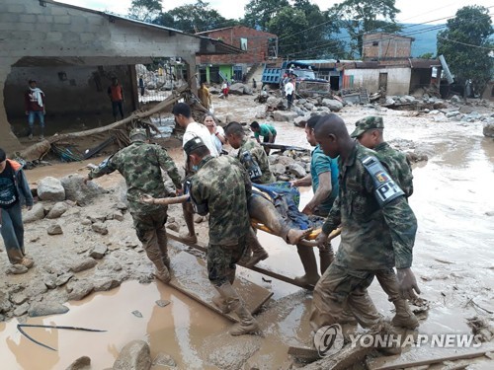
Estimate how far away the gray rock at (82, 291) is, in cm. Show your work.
Edges: (68, 299), (92, 283)
Physical span ≈ 32.2 cm
Span in pixels = sqrt((92 - 68)^2 + (299 - 283)^2) = 29 px
Focal length ≈ 370 px
Distance from the camera = focal length * physical span / span in pixels = 370 * 32.2 / 29 = 410.8 cm
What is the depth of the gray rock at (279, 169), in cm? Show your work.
Edges: (271, 168), (285, 168)
Physical span ≈ 33.5 cm
Span in pixels = 285 - 271 = 14 px
Distance from the camera = focal length * physical span / span in pixels = 370 * 33.5 / 14 = 885.4 cm
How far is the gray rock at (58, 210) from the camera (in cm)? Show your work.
Edges: (49, 218), (65, 202)
Physical span ≈ 36.5 cm
Span in pixels = sqrt((65 - 49)^2 + (218 - 202)^2) = 23 px
Distance from the camera = focal length * physical span / span in pixels = 370 * 36.5 / 23 = 587.2 cm
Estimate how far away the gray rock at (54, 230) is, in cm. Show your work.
Edges: (46, 230), (62, 230)
Physical span ≈ 23.1 cm
Span in pixels = 62 - 46 = 16 px
Distance from the camera = focal length * physical span / span in pixels = 370 * 23.1 / 16 = 534.2 cm
